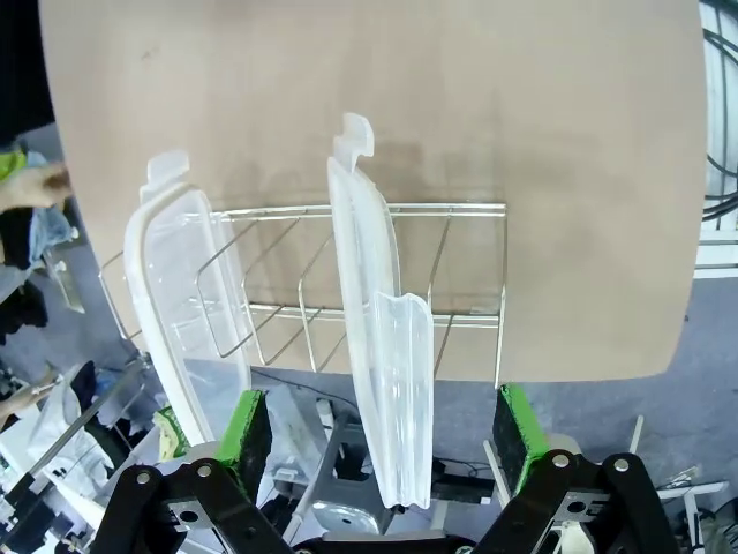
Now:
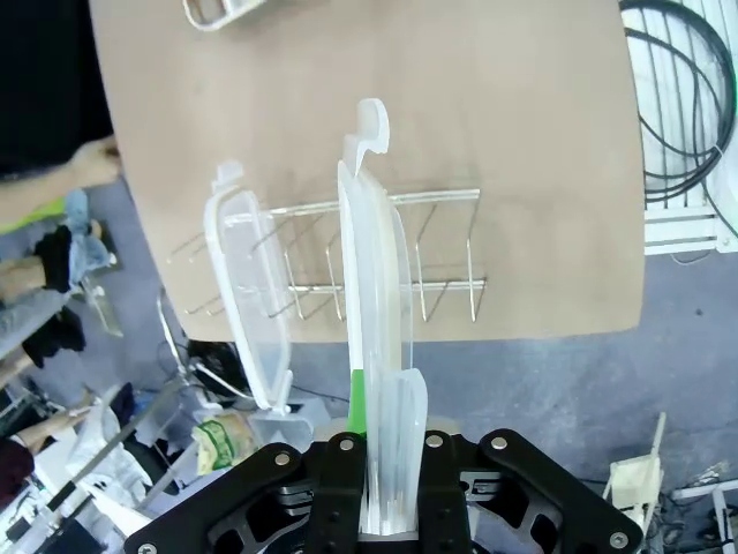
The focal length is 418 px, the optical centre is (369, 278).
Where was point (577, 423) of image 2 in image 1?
[552, 422]
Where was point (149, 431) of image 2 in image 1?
[111, 412]
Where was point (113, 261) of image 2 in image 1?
[75, 235]
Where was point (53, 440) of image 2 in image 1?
[16, 418]
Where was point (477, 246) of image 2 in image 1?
[495, 275]
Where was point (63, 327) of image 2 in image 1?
[26, 301]
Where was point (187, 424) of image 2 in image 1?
[149, 405]
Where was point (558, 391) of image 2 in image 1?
[535, 390]
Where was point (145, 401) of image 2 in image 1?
[108, 380]
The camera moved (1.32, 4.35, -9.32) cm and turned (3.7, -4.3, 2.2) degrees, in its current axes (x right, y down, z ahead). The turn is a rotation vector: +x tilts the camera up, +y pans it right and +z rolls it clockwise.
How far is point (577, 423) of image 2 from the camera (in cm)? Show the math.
Same point in image 1: (552, 422)
Lens distortion: too large to triangulate
Depth ≈ 142.6 cm
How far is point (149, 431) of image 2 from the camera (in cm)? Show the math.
Same point in image 1: (111, 412)
Lens distortion: too large to triangulate
Depth ≈ 217.3 cm
